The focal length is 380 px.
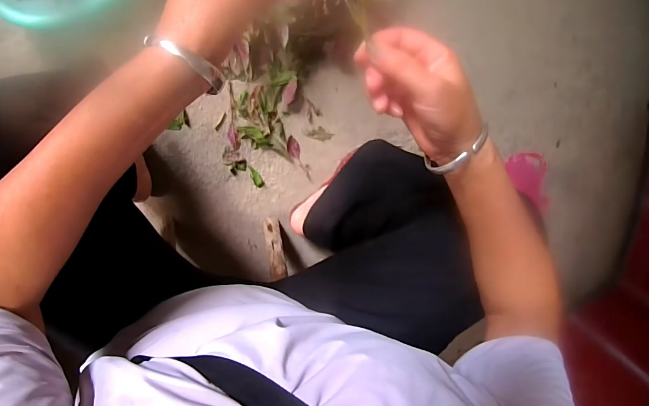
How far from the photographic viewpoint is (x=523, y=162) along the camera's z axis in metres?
0.85

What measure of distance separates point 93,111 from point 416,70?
0.21 meters

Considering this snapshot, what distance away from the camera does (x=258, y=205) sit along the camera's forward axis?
70.4 centimetres

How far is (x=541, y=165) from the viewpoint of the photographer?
0.91m

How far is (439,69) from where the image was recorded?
25.1 centimetres

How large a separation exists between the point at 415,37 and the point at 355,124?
46.4 centimetres

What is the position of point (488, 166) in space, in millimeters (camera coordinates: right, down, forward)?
(129, -27, 274)

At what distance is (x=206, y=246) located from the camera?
2.311 ft

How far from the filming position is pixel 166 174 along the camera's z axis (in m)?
0.62

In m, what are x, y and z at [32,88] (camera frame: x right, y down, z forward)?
(-0.549, -0.202, 0.522)

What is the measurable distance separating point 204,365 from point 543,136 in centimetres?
101.6

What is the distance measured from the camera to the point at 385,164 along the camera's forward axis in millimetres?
554

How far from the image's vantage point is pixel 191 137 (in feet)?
2.02

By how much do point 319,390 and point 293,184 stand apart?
53.1 cm

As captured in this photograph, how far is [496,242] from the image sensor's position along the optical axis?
0.30 metres

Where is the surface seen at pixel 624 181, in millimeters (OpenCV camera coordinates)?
(1159, -58, 1108)

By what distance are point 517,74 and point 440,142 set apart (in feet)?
2.33

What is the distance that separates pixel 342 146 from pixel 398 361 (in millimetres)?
540
